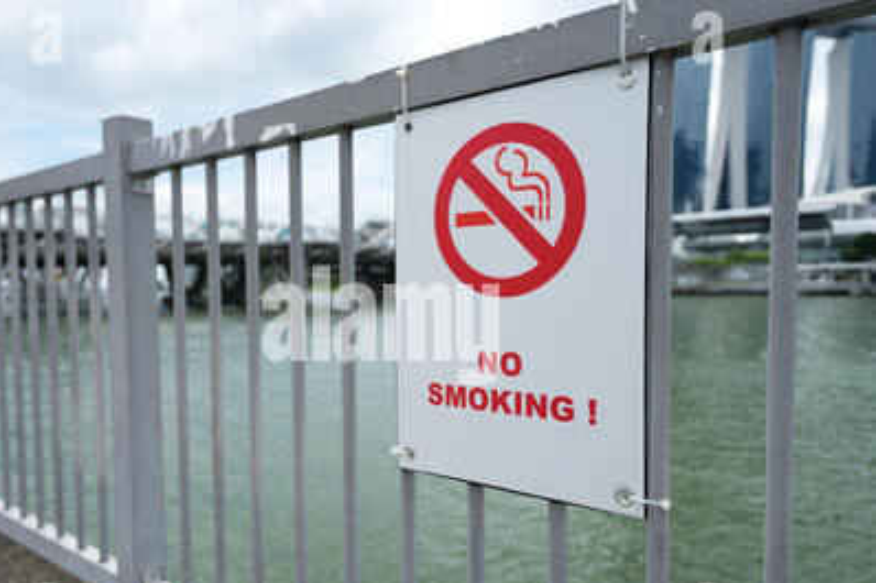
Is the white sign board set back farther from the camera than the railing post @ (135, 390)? No
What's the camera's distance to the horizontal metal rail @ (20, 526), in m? 2.34 meters or so.
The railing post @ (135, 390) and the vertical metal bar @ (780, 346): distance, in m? I'd say 1.12 meters.
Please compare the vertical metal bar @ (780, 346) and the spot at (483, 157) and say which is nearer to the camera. The vertical metal bar @ (780, 346) is nearer the lens.
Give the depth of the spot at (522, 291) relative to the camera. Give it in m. Somewhere near 1.29 meters.
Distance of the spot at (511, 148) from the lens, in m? Close to 1.29 meters.
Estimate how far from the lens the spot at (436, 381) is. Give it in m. The spot at (436, 381) sits about 1.39 meters away.
